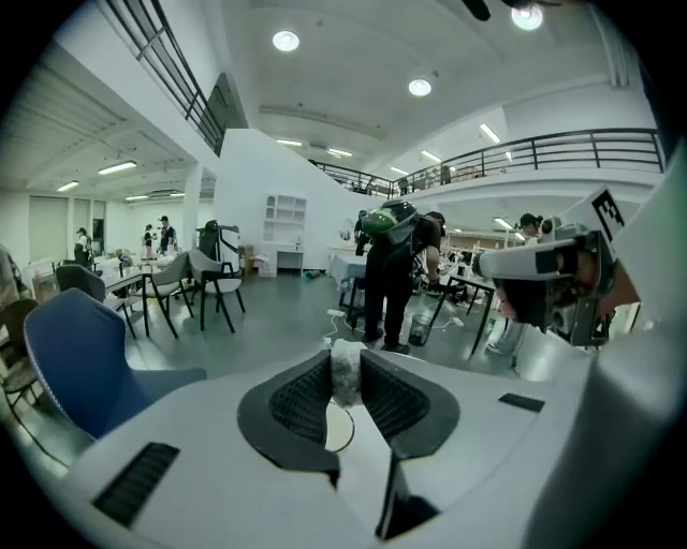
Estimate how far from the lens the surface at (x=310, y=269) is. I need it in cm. 488.6 cm
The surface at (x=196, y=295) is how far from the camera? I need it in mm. 2249 mm
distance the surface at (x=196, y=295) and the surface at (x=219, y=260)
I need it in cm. 85.8 cm
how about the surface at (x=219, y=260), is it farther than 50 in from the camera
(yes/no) yes
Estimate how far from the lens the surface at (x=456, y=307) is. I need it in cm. 298.6 cm
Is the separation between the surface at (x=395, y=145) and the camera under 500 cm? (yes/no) no
